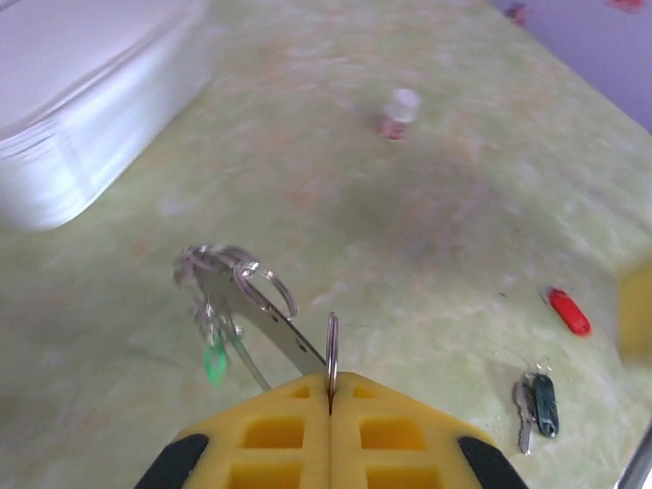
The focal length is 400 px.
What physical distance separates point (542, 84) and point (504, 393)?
461mm

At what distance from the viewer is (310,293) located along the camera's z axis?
1.084 feet

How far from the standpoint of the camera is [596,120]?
1.834 feet

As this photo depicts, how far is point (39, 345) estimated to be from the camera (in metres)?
0.27

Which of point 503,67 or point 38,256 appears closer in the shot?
point 38,256

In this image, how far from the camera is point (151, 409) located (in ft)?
0.87

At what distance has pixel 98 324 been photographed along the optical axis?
28.2 centimetres

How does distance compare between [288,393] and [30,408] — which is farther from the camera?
[30,408]

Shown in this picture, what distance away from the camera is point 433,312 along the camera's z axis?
13.75 inches

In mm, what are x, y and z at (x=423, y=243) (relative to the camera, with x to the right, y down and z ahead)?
(93, 0, 383)

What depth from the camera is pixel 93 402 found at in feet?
0.85

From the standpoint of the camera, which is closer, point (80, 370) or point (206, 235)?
point (80, 370)

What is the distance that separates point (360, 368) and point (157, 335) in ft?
0.50

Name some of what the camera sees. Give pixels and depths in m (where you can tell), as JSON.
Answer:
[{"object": "loose red key", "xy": [569, 311], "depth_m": 0.376}, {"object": "thin metal ring", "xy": [331, 349]}, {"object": "green key", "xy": [215, 361], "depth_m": 0.282}, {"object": "white rounded case", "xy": [83, 122], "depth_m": 0.271}, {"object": "black key", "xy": [545, 402], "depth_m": 0.322}]

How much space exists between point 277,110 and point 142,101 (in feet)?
0.47

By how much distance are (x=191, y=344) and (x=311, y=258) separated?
0.12 m

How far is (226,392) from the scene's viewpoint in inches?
11.01

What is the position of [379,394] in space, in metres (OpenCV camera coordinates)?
(0.011, 0.030, 0.079)
